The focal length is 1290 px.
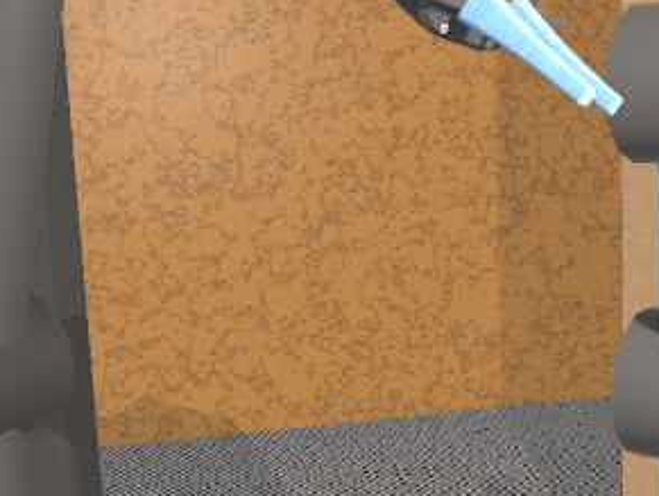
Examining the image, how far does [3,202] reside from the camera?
0.719 meters

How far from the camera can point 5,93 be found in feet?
2.300

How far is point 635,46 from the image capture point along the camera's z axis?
0.671 meters

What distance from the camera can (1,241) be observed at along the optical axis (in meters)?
0.725

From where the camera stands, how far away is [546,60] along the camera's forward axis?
22.70 inches
